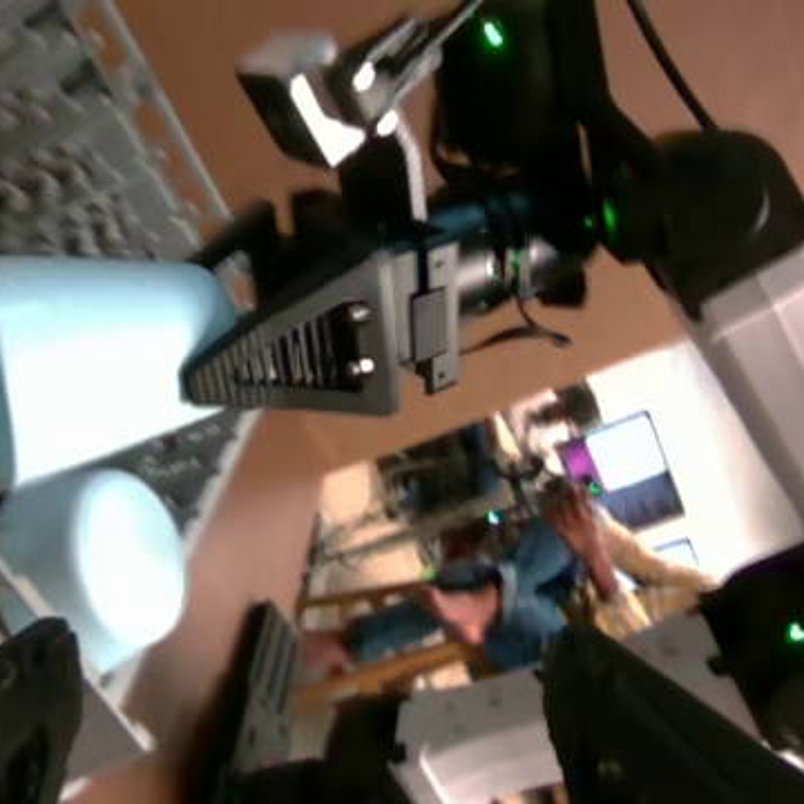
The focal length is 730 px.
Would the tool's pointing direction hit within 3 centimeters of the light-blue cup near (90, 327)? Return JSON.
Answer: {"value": false}
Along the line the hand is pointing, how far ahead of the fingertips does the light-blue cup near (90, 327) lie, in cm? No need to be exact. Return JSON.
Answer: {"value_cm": 13}
